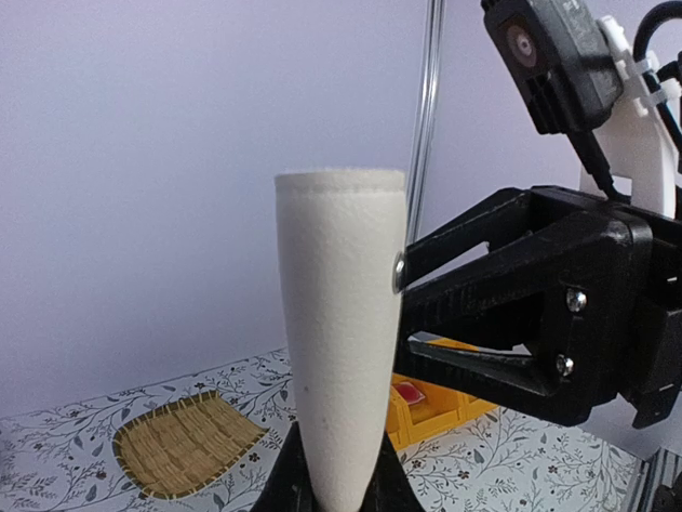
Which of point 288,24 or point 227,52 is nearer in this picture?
point 227,52

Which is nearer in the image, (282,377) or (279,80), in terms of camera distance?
(279,80)

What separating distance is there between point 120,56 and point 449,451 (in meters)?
0.77

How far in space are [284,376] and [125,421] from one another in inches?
12.17

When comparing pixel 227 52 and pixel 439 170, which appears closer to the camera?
pixel 227 52

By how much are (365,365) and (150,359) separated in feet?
2.10

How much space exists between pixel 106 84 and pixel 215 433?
53.0 centimetres

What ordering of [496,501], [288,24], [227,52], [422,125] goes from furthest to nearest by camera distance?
[422,125] → [288,24] → [227,52] → [496,501]

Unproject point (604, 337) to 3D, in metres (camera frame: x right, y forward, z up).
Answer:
(0.073, 0.082, -0.023)

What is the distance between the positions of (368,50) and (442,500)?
80.1 cm

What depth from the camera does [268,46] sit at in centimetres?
53.8

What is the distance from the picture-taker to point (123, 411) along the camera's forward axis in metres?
0.50

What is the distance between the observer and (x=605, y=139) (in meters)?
0.11

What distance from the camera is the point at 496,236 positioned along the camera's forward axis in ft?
0.43

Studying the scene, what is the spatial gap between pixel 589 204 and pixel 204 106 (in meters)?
0.55

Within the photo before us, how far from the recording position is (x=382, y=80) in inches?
28.25

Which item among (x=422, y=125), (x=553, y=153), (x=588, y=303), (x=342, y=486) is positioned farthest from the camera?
(x=422, y=125)

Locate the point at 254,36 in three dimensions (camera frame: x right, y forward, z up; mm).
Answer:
(-140, 517, 357)

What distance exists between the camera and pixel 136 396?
0.55 meters

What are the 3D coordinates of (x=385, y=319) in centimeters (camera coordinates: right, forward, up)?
(0.7, 5.5, -1.0)

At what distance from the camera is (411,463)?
19.47 inches

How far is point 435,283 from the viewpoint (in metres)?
0.10

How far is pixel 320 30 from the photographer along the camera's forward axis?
1.927ft
